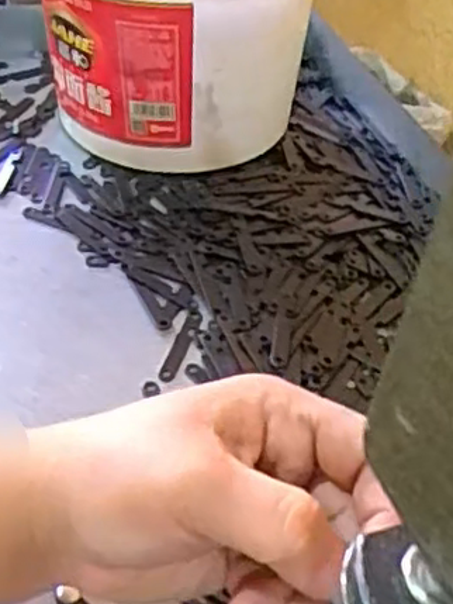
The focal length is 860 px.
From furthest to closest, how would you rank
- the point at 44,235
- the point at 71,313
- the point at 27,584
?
1. the point at 44,235
2. the point at 71,313
3. the point at 27,584

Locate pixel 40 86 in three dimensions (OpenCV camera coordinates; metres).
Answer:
(-0.135, -0.156, 0.617)

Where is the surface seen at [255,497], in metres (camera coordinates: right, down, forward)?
(0.008, 0.052, 0.232)

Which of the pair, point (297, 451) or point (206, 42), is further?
point (206, 42)

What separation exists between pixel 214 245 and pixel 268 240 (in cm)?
3.2

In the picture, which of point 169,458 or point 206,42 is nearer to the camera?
point 169,458

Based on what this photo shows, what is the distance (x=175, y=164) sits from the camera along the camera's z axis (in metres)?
0.54

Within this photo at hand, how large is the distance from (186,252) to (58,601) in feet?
0.72

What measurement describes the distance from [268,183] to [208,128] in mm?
51

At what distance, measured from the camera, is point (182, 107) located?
51.3 cm

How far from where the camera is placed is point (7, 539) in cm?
26.5

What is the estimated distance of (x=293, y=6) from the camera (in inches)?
19.45

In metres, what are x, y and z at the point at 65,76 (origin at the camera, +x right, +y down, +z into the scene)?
(-0.102, -0.143, 0.541)

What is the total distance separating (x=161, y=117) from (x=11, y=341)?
17.1cm

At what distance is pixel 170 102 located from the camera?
20.02 inches

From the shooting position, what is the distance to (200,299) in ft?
1.54

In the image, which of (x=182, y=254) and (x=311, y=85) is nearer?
(x=182, y=254)

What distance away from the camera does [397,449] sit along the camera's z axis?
0.10 meters

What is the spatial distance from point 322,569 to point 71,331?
23.5cm

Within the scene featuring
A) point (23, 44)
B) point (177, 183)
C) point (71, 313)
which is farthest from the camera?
point (23, 44)

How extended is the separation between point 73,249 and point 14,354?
8.5cm

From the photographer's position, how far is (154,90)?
50.5 centimetres

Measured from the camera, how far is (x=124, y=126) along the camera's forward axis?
52.9 cm
